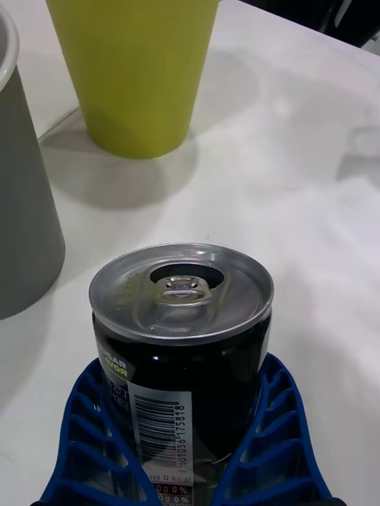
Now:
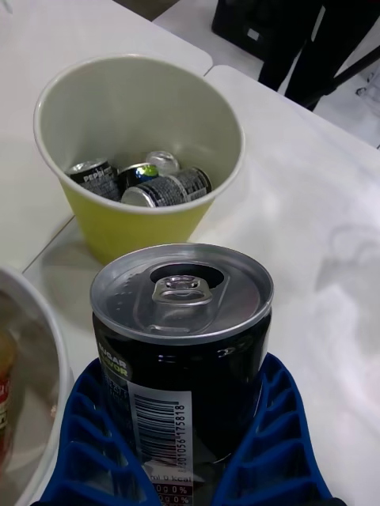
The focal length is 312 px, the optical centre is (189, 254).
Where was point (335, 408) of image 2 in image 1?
[366, 290]
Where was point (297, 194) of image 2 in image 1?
[311, 99]
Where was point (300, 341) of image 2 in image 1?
[320, 224]
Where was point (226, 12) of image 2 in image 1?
hidden
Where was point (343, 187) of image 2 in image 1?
[363, 96]
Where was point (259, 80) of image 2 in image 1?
hidden
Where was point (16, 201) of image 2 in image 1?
hidden
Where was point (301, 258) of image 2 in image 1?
[318, 152]
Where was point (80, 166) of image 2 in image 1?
hidden
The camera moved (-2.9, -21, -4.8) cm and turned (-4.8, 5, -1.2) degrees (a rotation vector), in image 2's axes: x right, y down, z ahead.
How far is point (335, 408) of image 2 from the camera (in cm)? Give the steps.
Same point in image 1: (366, 290)
Lens distortion: small
Without the rotation = (366, 290) rotated by (4.8, -5, 1.2) degrees = (330, 266)
Shift in y = 266 − 408 = -142 px
Pixels from centre = 266 − 254 = 12 px
Depth = (focal length × move down − pixels from centre × move ahead) / shift = (312 × (-21) − 12 × (-4.8)) / (-142) = (-6552 − (-57.6)) / (-142) = -6494.4 / (-142) = 45.7 cm
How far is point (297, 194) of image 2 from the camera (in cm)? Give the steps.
Same point in image 1: (311, 99)
Lens distortion: small
Without the rotation = (311, 99) rotated by (4.8, -5, 1.2) degrees = (289, 73)
Shift in y = 73 − 194 = -121 px
Pixels from centre = 73 − 254 = -181 px
Depth = (focal length × move down − pixels from centre × move ahead) / shift = (312 × (-21) − (-181) × (-4.8)) / (-121) = (-6552 − 868.8) / (-121) = -7420.8 / (-121) = 61.3 cm
